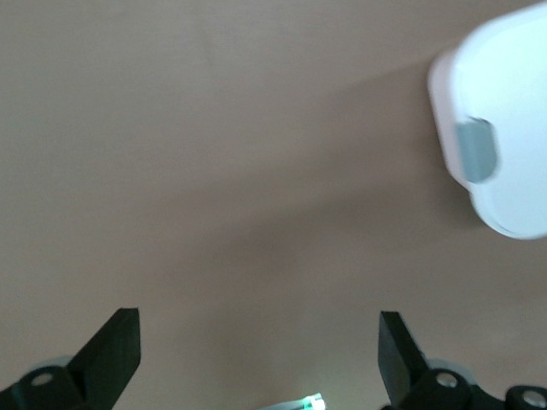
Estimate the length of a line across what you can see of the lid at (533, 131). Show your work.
Physical span ~ 23.8 cm
Endpoints: (533, 6), (533, 236)
Span in pixels = 236 - 6 = 230 px
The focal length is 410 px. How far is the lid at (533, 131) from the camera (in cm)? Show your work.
Depth = focal length * physical span / span in pixels = 410 * 23.8 / 230 = 42.4 cm
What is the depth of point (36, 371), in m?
0.106
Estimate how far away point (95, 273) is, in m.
0.588
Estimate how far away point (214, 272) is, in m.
0.596
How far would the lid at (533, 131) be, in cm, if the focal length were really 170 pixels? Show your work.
Depth = focal length * physical span / span in pixels = 170 * 23.8 / 230 = 17.6 cm
